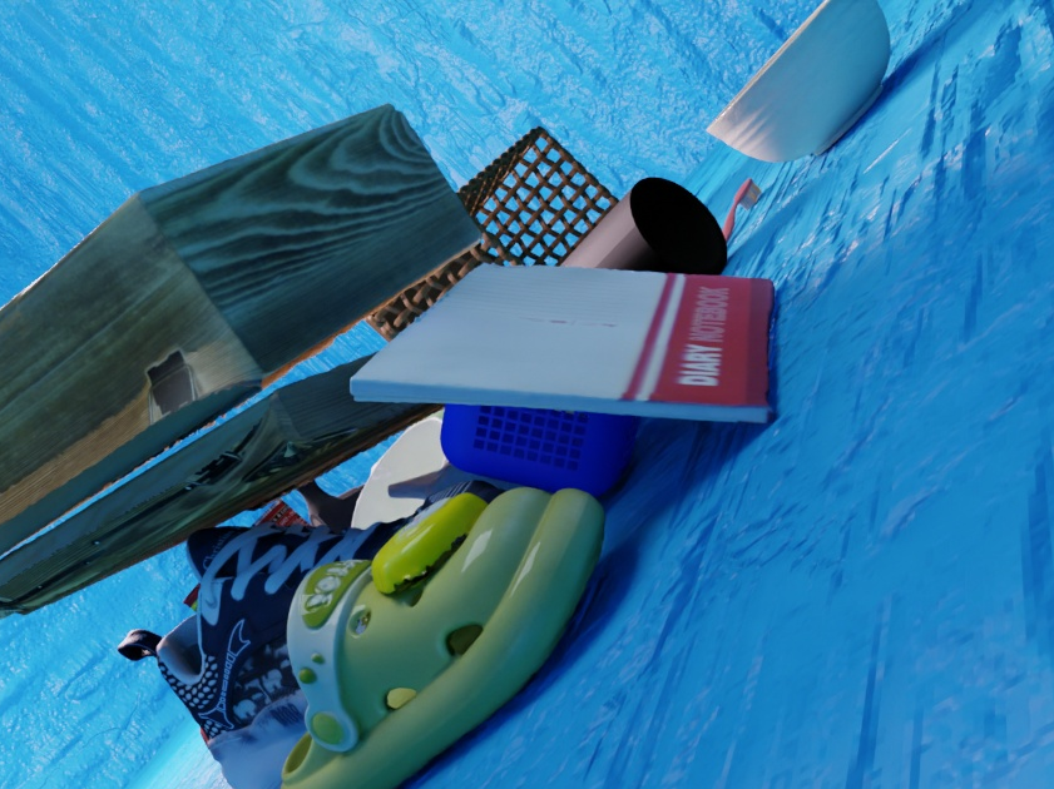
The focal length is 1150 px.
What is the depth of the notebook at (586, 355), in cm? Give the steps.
Endpoints: (349, 381), (771, 405)
Real size ≈ 18.3 cm
Size in the image = √((771 − 349)² + (405 − 381)²) = 423 px
Distance = focal length × real size ÷ size in the image = 1150 × 18.3 ÷ 423 = 49.8 cm
